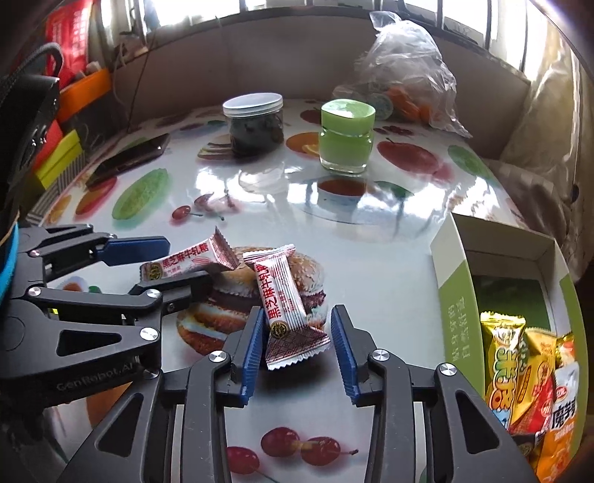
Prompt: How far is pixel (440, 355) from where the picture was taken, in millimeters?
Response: 107 mm

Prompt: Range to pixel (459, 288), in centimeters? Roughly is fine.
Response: 10 cm

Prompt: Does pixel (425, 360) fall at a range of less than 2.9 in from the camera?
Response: No

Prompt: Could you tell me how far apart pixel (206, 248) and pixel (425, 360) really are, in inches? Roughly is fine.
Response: 6 in

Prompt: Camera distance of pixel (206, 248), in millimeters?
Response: 138 mm

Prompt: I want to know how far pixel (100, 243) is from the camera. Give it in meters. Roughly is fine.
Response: 0.11 m

